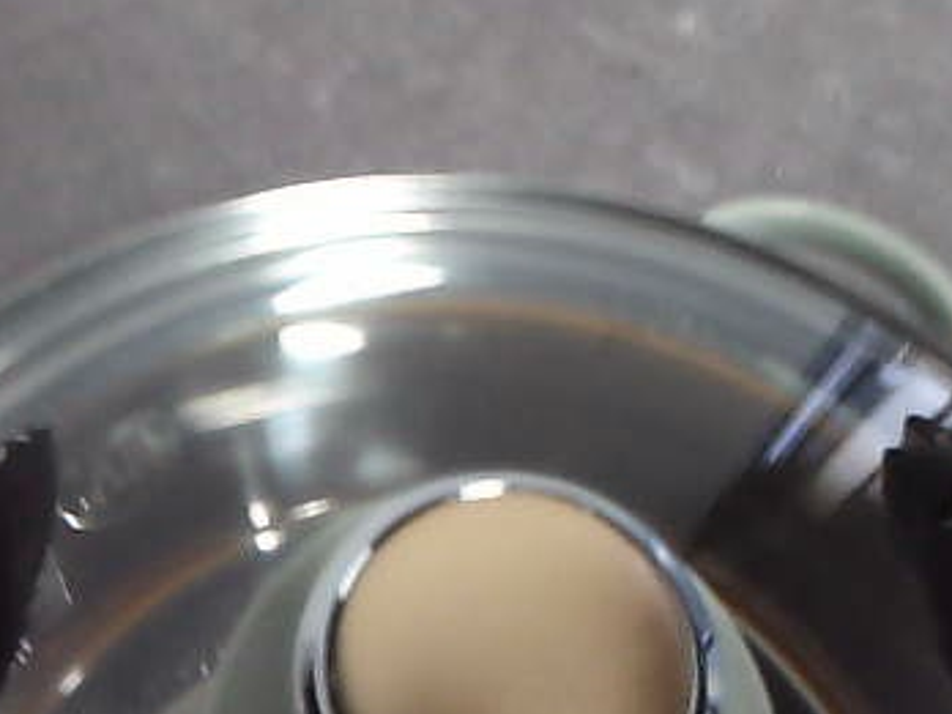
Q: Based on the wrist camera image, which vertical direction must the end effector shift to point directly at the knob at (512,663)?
down
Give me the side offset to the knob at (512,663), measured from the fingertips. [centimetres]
0.4 centimetres right
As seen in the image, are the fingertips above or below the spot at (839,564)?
above
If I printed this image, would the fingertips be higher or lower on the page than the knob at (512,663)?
higher
